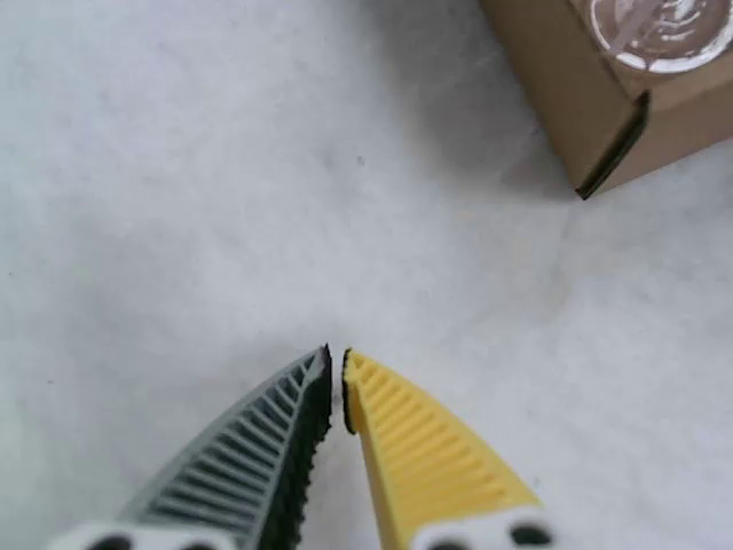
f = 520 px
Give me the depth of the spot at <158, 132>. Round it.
0.16 metres
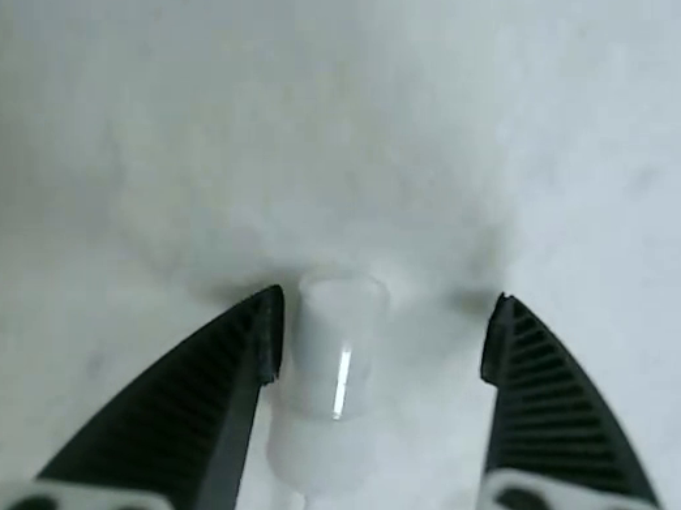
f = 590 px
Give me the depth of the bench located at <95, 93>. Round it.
0.12 metres
